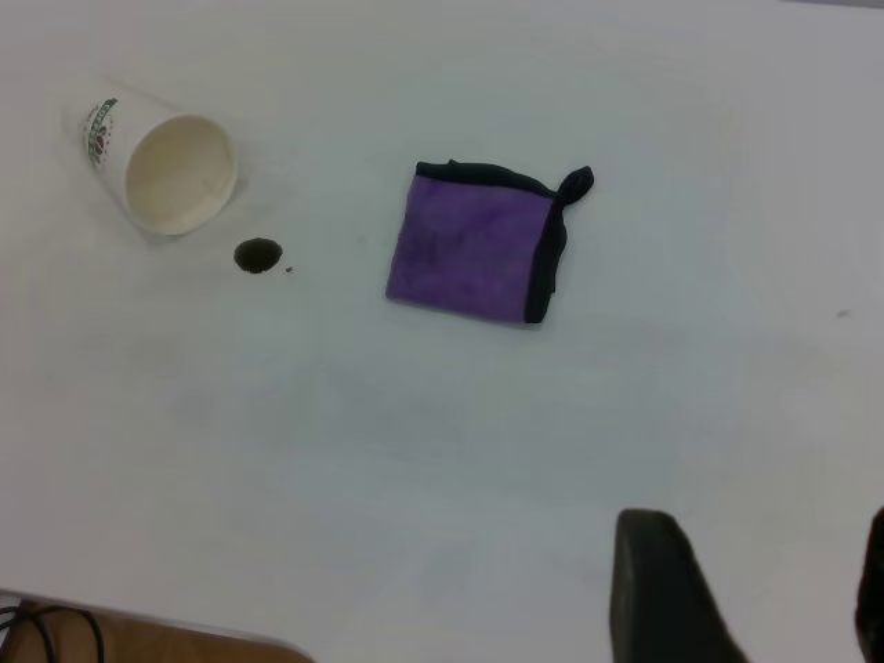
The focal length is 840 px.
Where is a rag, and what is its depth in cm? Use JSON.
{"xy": [475, 246], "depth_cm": 58.3}
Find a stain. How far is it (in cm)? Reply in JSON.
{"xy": [258, 256], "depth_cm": 59.8}
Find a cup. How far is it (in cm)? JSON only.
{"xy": [167, 163], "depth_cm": 60.9}
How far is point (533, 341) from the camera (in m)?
0.549
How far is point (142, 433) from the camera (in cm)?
52.8
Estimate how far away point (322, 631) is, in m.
0.459
